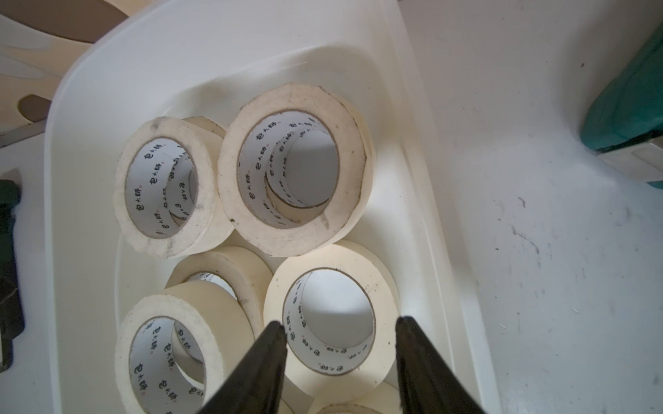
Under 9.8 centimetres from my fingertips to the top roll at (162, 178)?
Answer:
nope
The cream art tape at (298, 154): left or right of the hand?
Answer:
left
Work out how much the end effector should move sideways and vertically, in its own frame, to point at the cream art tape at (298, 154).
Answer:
3.9 centimetres left / 2.4 centimetres up
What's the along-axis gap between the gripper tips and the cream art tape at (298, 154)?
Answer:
17.1 centimetres
